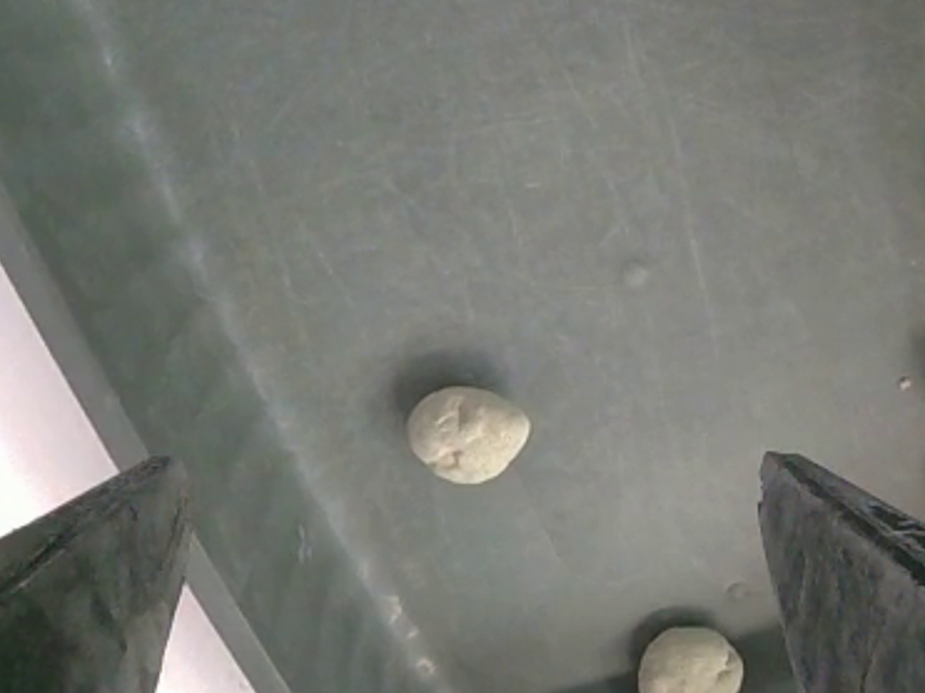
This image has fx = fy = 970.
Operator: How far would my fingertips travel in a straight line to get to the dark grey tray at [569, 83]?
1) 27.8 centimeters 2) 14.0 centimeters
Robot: 2)
